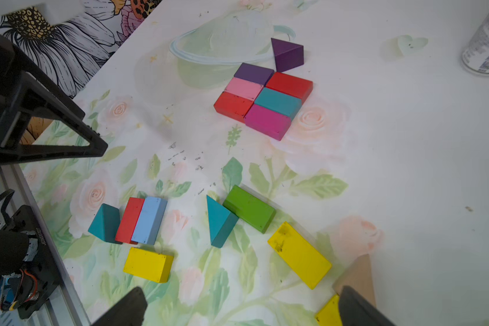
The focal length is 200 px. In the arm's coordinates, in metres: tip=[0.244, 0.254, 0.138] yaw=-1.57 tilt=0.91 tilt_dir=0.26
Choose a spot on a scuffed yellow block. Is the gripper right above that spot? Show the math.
Scuffed yellow block: pixel (328, 319)
Spot straight below the gripper: (279, 283)
Offset right in the image ≈ 0.044 m
Offset up in the image ≈ -0.026 m
Image right, in the arm's axes = (cos(yaw), sin(yaw)) = (cos(-1.57), sin(-1.57)) = (0.001, -1.000)
Image up, in the arm's axes = (-sin(yaw), cos(yaw)) = (1.000, 0.001)
Move = offset right × image right + offset up × image up = 0.044 × (0.001, -1.000) + (-0.026) × (1.000, 0.001) = (-0.026, -0.044) m
New position = tip + move = (0.244, 0.254) + (-0.026, -0.044) = (0.218, 0.210) m
Distance to move = √((-0.026)² + (-0.044)²) = 0.051 m
Lined up (within 0.02 m)? 0.051 ≥ 0.02, so no
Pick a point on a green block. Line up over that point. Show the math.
Green block: pixel (245, 205)
Spot straight below the gripper: (279, 283)
Offset right in the image ≈ -0.033 m
Offset up in the image ≈ 0.078 m
Image right, in the arm's axes = (cos(yaw), sin(yaw)) = (cos(-1.57), sin(-1.57)) = (0.001, -1.000)
Image up, in the arm's axes = (-sin(yaw), cos(yaw)) = (1.000, 0.001)
Move = offset right × image right + offset up × image up = -0.033 × (0.001, -1.000) + 0.078 × (1.000, 0.001) = (0.078, 0.033) m
New position = tip + move = (0.244, 0.254) + (0.078, 0.033) = (0.322, 0.287) m
Distance to move = √(0.078² + 0.033²) = 0.085 m
Lined up already (within 0.02 m)? 0.085 ≥ 0.02, so no
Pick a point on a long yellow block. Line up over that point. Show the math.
Long yellow block: pixel (299, 254)
Spot straight below the gripper: (279, 283)
Offset right in the image ≈ 0.024 m
Offset up in the image ≈ 0.025 m
Image right, in the arm's axes = (cos(yaw), sin(yaw)) = (cos(-1.57), sin(-1.57)) = (0.001, -1.000)
Image up, in the arm's axes = (-sin(yaw), cos(yaw)) = (1.000, 0.001)
Move = offset right × image right + offset up × image up = 0.024 × (0.001, -1.000) + 0.025 × (1.000, 0.001) = (0.025, -0.024) m
New position = tip + move = (0.244, 0.254) + (0.025, -0.024) = (0.269, 0.230) m
Distance to move = √(0.025² + (-0.024)²) = 0.035 m
Lined up already (within 0.02 m)? 0.035 ≥ 0.02, so no
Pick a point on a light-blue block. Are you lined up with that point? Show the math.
Light-blue block: pixel (147, 225)
Spot straight below the gripper: (279, 283)
Offset right in the image ≈ -0.169 m
Offset up in the image ≈ 0.062 m
Image right, in the arm's axes = (cos(yaw), sin(yaw)) = (cos(-1.57), sin(-1.57)) = (0.001, -1.000)
Image up, in the arm's axes = (-sin(yaw), cos(yaw)) = (1.000, 0.001)
Move = offset right × image right + offset up × image up = -0.169 × (0.001, -1.000) + 0.062 × (1.000, 0.001) = (0.062, 0.169) m
New position = tip + move = (0.244, 0.254) + (0.062, 0.169) = (0.306, 0.423) m
Distance to move = √(0.062² + 0.169²) = 0.180 m
Lined up (within 0.02 m)? 0.180 ≥ 0.02, so no
